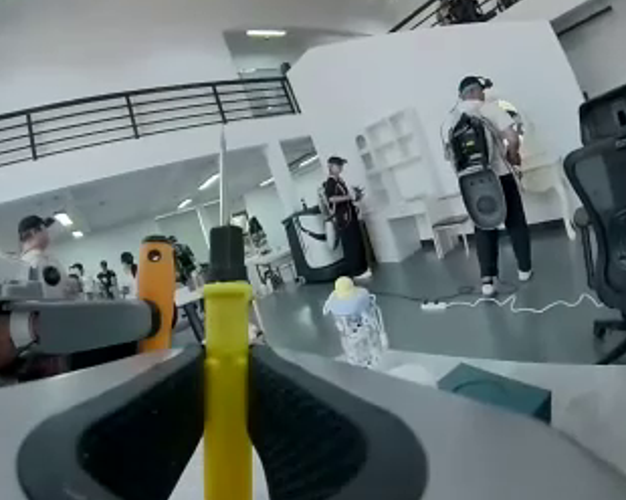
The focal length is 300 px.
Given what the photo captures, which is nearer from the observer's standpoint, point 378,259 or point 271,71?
point 378,259

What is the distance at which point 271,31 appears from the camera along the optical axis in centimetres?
519.2

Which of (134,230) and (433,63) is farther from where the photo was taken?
(134,230)

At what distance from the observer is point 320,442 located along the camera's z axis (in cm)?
8.2

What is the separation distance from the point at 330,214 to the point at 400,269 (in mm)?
1158

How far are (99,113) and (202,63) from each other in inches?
80.17

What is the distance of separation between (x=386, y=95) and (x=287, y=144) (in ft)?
6.722

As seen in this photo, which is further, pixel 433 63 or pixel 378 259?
pixel 378 259

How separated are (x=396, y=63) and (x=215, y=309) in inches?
177.72

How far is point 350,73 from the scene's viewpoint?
4198 millimetres

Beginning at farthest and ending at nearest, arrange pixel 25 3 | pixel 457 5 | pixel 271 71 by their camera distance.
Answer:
pixel 271 71 → pixel 457 5 → pixel 25 3

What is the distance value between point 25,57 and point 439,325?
605.7 cm

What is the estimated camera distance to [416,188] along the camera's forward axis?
13.413 ft

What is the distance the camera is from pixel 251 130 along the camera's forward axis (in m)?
4.714

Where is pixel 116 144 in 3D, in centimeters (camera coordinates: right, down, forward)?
(-274.3, -145.7, 349.8)

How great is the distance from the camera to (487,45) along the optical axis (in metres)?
2.896

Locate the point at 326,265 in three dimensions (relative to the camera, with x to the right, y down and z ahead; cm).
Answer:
(18.0, 20.7, 425.1)

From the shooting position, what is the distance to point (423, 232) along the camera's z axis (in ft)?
14.512

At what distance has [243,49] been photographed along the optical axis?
5123mm

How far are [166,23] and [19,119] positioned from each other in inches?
118.11

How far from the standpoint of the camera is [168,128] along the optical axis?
160.23 inches

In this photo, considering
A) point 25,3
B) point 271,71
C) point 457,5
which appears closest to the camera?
point 25,3

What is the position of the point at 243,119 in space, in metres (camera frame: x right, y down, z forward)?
(-1.096, -2.156, 4.639)
